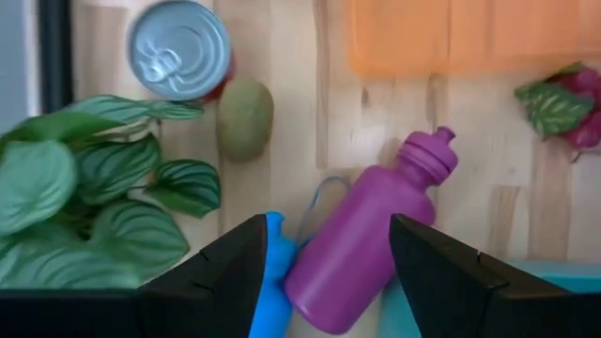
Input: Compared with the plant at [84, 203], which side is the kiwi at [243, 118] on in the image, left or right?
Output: Right.
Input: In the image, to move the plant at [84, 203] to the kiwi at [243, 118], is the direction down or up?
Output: Up.
